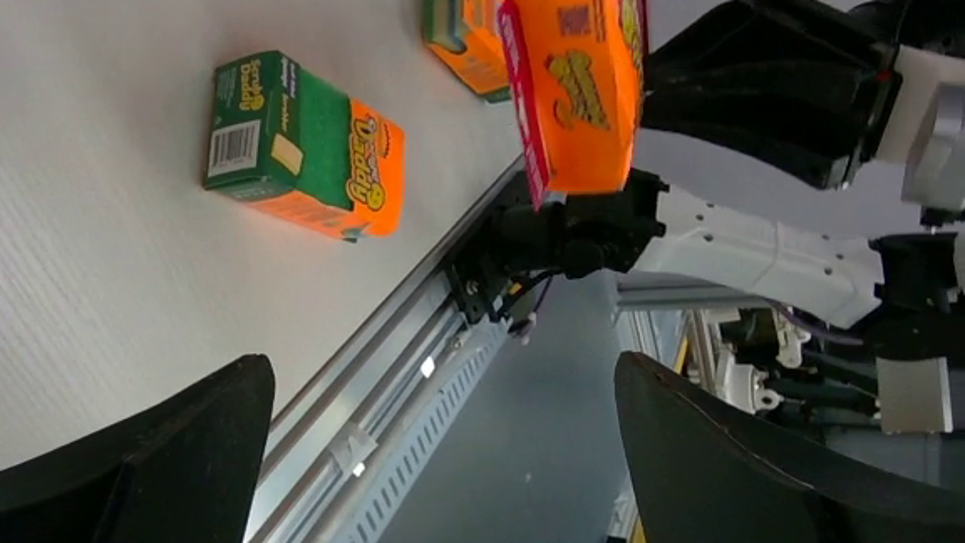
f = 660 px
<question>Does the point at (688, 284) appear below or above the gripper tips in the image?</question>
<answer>Above</answer>
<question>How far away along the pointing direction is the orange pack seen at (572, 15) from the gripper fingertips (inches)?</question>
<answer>Approximately 6.9 inches</answer>
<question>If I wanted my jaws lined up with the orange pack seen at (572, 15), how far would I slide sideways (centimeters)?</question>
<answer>5.2 centimeters right</answer>
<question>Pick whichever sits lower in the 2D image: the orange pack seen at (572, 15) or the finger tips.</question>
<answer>The finger tips</answer>
